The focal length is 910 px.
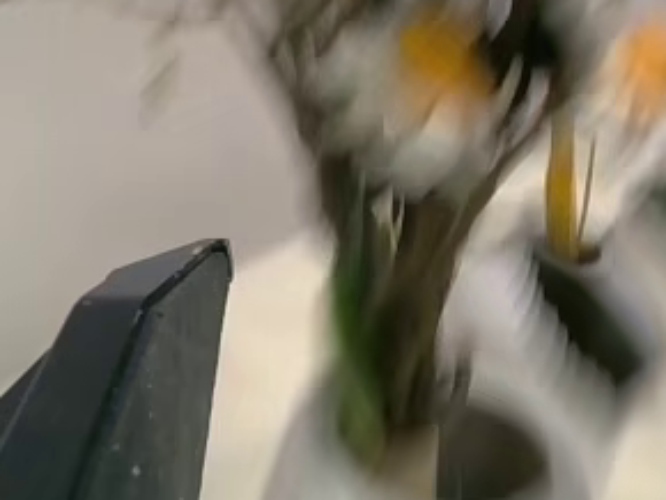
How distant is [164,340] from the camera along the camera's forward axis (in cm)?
8.0

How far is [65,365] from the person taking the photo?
73mm

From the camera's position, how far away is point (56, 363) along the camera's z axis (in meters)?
0.07

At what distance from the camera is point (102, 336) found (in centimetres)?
7.7

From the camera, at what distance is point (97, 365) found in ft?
0.24

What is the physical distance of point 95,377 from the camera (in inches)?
2.84
